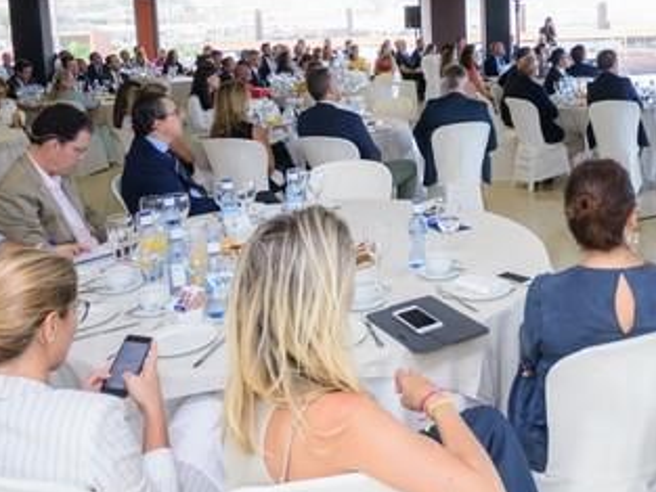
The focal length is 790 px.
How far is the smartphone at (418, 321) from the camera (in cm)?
219.9
